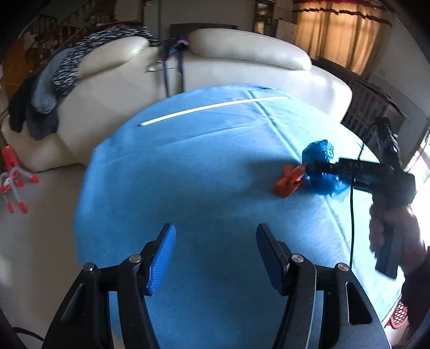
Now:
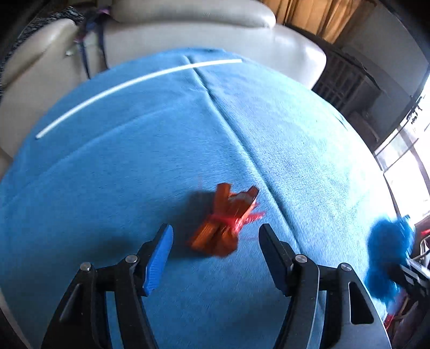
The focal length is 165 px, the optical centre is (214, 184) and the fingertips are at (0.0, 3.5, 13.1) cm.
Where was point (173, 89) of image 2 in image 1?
[247, 115]
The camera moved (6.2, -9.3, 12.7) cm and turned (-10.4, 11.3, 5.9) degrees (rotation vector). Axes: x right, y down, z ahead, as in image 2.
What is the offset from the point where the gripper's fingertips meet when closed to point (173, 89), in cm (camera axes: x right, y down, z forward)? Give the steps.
Same point in image 1: (247, 115)
Lens distortion: too large to triangulate
Depth by eye ≈ 24.6 cm
Right of the camera ≈ -7.2 cm
Down from the camera ≈ -16.4 cm
Offset = (right, down, depth) − fingertips = (-7.2, -16.4, 24.6) − (0.0, 3.5, 13.1) = (-7.2, -19.9, 11.5) cm
Would closing now pinch that exact spot? no
